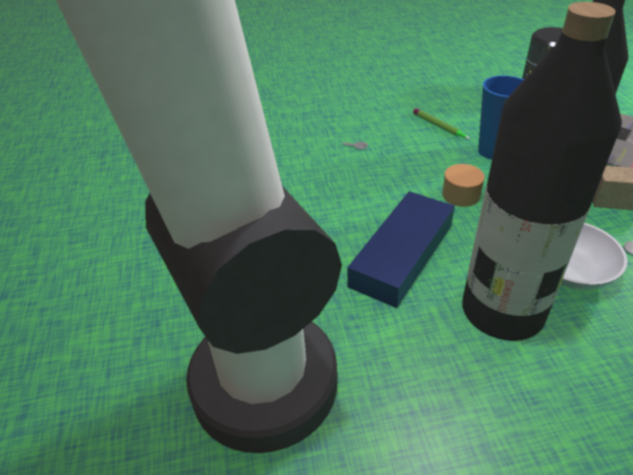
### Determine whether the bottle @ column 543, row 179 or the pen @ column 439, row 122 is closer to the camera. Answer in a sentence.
Between the bottle @ column 543, row 179 and the pen @ column 439, row 122, the one closer to the camera is the bottle.

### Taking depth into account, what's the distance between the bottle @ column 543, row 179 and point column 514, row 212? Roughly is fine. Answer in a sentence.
The bottle @ column 543, row 179 and point column 514, row 212 are 41 mm apart.

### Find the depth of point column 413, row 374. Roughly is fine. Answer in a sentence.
Point column 413, row 374 lies at roughly 511 mm from the camera.

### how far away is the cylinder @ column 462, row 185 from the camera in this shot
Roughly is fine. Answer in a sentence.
The camera is separated from the cylinder @ column 462, row 185 by 676 mm.

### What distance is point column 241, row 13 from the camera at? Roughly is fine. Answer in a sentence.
Measured from the camera, point column 241, row 13 is 1266 mm away.

